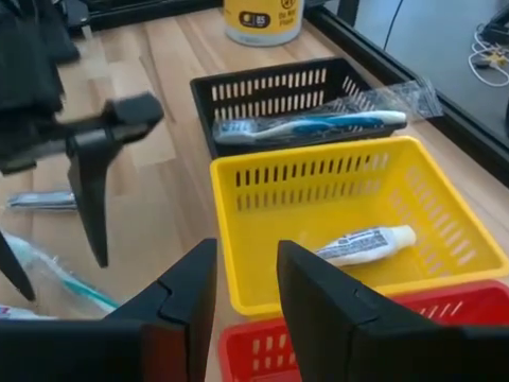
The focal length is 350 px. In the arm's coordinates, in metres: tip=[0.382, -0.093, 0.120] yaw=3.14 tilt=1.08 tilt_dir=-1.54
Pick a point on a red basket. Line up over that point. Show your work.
Red basket: at (466, 306)
Where the gripper would land: (252, 338)
Error right in the image ≈ 0.116 m
Error up in the image ≈ 0.017 m
Image right, in the arm's axes = (cos(yaw), sin(yaw)) = (cos(3.14), sin(3.14)) = (-1.000, 0.002)
Image up, in the arm's axes = (-sin(yaw), cos(yaw)) = (-0.002, -1.000)
Move = error right · image right + error up · image up = 0.116 · (-1.000, 0.002) + 0.017 · (-0.002, -1.000) = (-0.116, -0.017) m
Target = tip + move = (0.382, -0.093) + (-0.116, -0.017) = (0.266, -0.110) m
Length of the move = √((-0.116)² + (-0.017)²) = 0.117 m
Lined up already (within 0.02 m)? 0.117 ≥ 0.02, so no
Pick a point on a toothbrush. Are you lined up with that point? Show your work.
Toothbrush: at (310, 125)
Where the gripper would land: (252, 338)
Error right in the image ≈ 0.059 m
Error up in the image ≈ 0.176 m
Image right, in the arm's axes = (cos(yaw), sin(yaw)) = (cos(3.14), sin(3.14)) = (-1.000, 0.002)
Image up, in the arm's axes = (-sin(yaw), cos(yaw)) = (-0.002, -1.000)
Move = error right · image right + error up · image up = 0.059 · (-1.000, 0.002) + 0.176 · (-0.002, -1.000) = (-0.059, -0.176) m
Target = tip + move = (0.382, -0.093) + (-0.059, -0.176) = (0.323, -0.269) m
Length of the move = √((-0.059)² + (-0.176)²) = 0.186 m
Lined up (within 0.02 m)? 0.186 ≥ 0.02, so no
